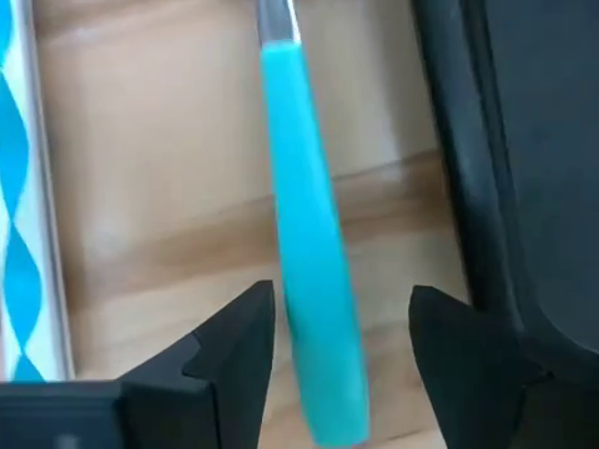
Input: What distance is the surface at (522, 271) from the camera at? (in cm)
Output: About 10.9 cm
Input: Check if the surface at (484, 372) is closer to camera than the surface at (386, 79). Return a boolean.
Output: True
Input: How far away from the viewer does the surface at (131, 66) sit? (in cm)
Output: About 9.9 cm
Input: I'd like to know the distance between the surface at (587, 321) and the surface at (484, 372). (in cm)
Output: About 6.8 cm
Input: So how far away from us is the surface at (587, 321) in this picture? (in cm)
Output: About 11.3 cm
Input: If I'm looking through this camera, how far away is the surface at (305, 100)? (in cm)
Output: About 9.5 cm
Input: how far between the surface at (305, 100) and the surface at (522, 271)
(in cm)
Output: About 7.4 cm
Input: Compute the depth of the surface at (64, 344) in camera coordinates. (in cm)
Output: About 11.3 cm
